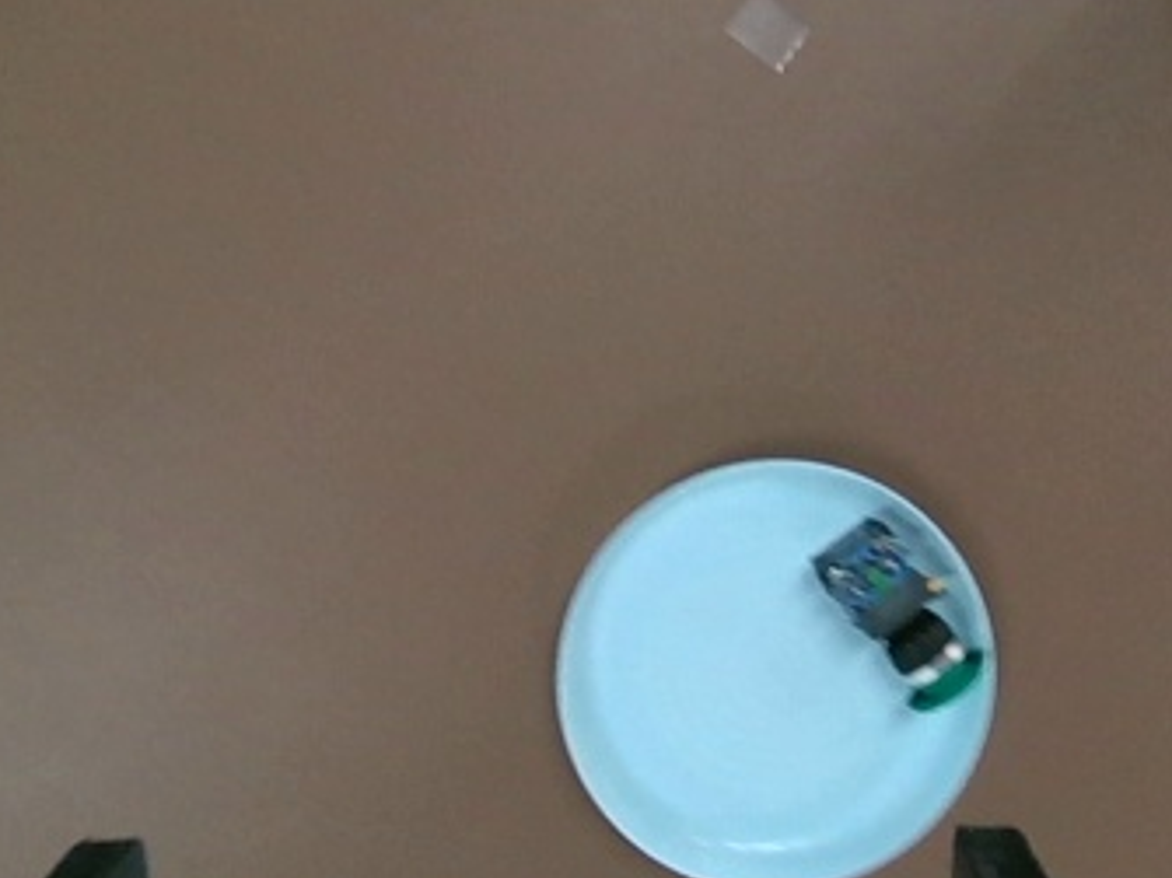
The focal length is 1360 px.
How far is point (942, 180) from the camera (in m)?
0.581
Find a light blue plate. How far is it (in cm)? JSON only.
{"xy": [746, 732], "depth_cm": 58.2}
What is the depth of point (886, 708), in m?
0.585
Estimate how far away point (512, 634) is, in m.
0.575
